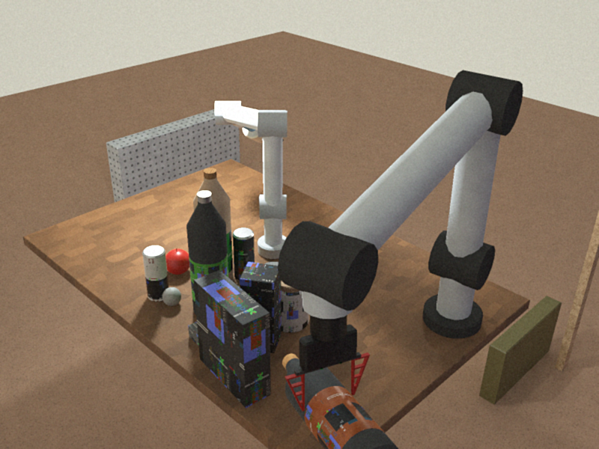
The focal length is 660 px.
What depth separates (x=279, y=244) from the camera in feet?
5.87

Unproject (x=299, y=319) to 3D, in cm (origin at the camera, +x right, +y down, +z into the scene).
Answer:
(-0.1, 21.5, 150.4)

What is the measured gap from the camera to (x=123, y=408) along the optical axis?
2.55 m

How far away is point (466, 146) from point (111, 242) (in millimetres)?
1081

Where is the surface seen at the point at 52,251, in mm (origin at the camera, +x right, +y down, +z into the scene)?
(-675, 73, 1808)

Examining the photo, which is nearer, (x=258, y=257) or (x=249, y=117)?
(x=249, y=117)

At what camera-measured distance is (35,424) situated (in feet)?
8.12

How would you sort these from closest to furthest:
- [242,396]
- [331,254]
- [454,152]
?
[331,254]
[454,152]
[242,396]

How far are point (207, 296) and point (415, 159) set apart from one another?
1.626 ft

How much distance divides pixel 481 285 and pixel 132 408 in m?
1.61

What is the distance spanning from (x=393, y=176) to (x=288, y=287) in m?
0.48

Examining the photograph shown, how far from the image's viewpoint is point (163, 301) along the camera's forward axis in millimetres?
1592

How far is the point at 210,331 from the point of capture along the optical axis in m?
1.34

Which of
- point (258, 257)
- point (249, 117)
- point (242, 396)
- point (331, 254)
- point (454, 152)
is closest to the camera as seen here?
point (331, 254)

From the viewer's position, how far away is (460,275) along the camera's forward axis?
1.44m

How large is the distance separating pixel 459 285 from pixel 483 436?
4.022 feet

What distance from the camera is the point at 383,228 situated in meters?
1.02

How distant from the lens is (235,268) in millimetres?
1684

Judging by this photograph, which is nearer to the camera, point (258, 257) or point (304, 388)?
point (304, 388)

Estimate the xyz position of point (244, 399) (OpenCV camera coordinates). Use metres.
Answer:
(-0.109, 0.348, 1.313)

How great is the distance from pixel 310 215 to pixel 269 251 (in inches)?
10.83

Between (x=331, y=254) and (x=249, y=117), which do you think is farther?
(x=249, y=117)

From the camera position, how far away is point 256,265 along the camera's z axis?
4.667 ft
